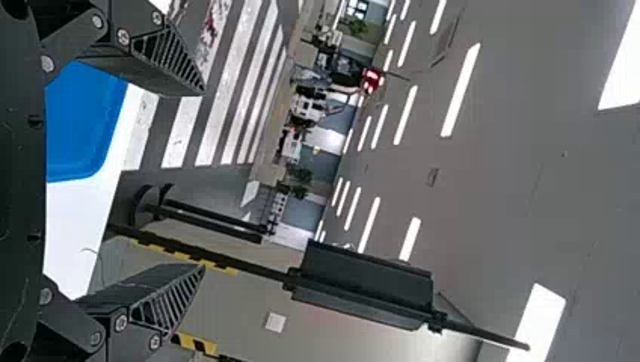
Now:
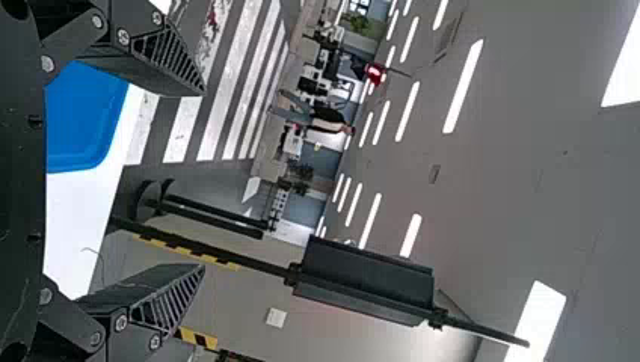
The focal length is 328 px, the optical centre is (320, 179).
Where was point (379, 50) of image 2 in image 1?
[377, 54]
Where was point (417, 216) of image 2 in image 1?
[416, 219]
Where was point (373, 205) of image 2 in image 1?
[372, 209]
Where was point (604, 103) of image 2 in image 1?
[601, 106]
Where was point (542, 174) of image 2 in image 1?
[540, 176]
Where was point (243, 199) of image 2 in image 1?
[242, 204]
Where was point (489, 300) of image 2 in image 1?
[489, 304]
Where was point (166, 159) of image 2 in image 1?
[165, 164]
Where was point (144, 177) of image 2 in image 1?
[142, 182]
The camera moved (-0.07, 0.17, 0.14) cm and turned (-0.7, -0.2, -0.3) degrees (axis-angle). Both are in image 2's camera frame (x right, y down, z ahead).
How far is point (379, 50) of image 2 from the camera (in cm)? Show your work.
In image 1: (377, 54)
Lens distortion: small
With the camera's turn undone = (377, 54) rotated by (0.7, 0.2, 0.3) degrees = (379, 50)
Disparity in x = 379 - 379 = 0 px, too small to triangulate
Depth by eye: about 774.6 cm
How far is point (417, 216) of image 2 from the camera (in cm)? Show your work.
In image 1: (416, 219)
Lens distortion: small
With the camera's turn undone = (416, 219) rotated by (0.7, 0.2, 0.3) degrees = (417, 215)
Disparity in y = 215 - 216 = -1 px, too small to triangulate
Depth by eye: about 405.4 cm
